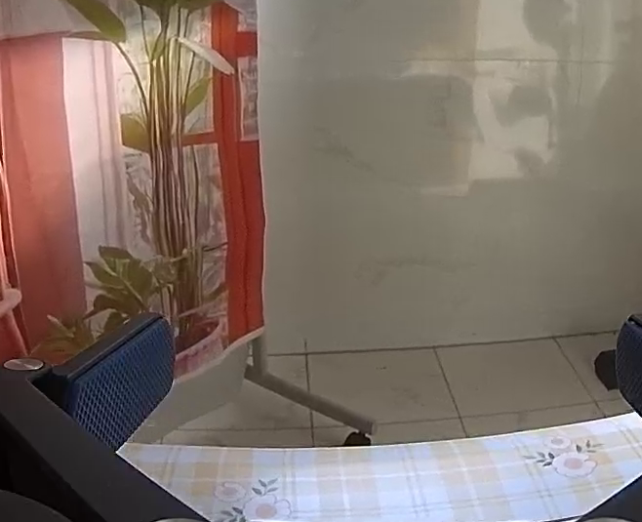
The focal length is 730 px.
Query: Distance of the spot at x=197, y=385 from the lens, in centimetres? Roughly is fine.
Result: Depth: 135 cm.
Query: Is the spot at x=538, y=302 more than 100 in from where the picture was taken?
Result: Nope
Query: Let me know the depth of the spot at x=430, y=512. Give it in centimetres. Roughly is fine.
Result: 56 cm from the camera.
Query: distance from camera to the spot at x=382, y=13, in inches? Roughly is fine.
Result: Close to 55 in.
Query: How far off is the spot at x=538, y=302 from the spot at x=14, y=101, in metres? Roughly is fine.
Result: Just about 1.25 m.
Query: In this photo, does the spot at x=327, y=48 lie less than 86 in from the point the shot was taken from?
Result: Yep
